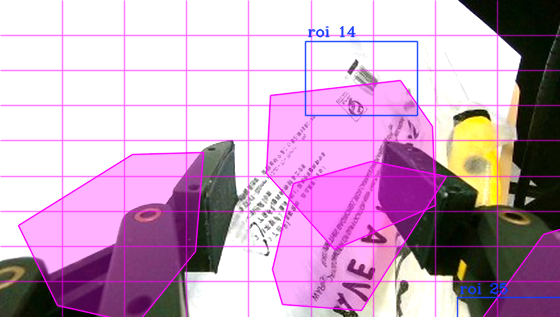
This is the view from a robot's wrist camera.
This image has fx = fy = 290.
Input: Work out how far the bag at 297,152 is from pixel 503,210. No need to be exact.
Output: 5 inches
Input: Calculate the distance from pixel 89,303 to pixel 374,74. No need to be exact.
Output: 9 inches
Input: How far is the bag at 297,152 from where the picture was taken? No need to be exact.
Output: 7 inches
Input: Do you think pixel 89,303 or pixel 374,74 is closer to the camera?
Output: pixel 89,303
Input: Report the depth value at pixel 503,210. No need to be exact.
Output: 3 inches
